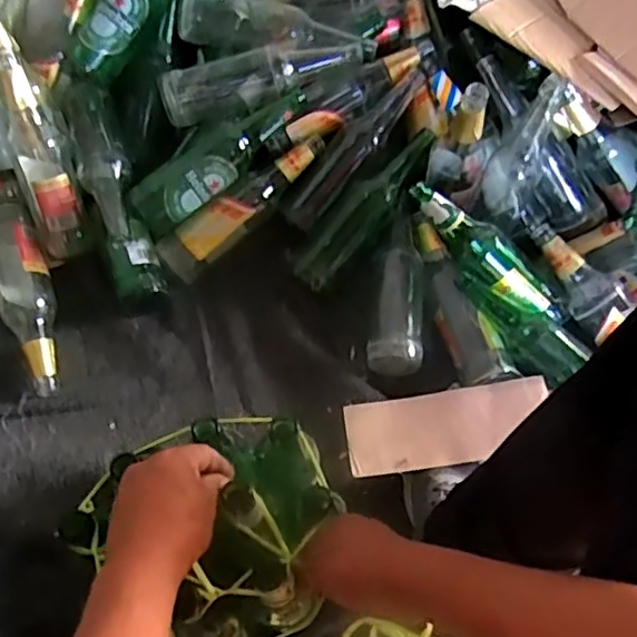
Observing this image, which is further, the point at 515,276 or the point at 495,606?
the point at 515,276

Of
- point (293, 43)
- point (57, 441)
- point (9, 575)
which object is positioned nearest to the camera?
point (9, 575)

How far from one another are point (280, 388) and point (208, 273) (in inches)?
7.23

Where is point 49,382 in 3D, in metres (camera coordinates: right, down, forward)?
(-0.332, 0.079, 0.835)

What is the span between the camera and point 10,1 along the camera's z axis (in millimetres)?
855

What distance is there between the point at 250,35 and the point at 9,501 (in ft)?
2.261

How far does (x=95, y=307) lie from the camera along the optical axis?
898 millimetres

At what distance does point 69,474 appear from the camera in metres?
0.801

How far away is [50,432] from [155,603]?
46.9 centimetres

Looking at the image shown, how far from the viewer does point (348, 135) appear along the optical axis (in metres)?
0.918

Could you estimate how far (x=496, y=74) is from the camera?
85.4 cm

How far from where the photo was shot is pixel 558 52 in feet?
2.674

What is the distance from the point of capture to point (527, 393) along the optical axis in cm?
78.9

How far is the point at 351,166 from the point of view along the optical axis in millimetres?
926

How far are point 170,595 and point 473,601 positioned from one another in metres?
0.191

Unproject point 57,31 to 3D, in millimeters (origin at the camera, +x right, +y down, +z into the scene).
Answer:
(-348, -382, 901)

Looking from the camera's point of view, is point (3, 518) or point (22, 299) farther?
point (22, 299)

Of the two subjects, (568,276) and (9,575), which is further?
(568,276)

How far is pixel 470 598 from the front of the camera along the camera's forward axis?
416 mm

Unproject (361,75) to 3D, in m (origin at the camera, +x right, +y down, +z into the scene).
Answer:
(0.057, -0.325, 0.902)

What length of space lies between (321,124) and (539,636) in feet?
2.229

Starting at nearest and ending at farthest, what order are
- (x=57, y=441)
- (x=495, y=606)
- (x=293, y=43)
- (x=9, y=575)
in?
(x=495, y=606)
(x=9, y=575)
(x=57, y=441)
(x=293, y=43)

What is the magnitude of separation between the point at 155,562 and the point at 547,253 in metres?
0.608
